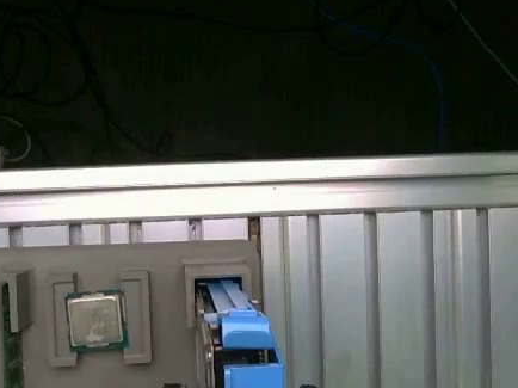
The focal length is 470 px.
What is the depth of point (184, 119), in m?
1.135
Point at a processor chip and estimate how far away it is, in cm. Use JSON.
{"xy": [97, 319], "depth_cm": 29.5}
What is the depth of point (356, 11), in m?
1.150
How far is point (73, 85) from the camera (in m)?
1.125
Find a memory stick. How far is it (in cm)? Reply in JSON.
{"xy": [12, 370], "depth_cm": 28.7}
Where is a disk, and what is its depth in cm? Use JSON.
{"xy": [251, 383], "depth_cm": 16.0}
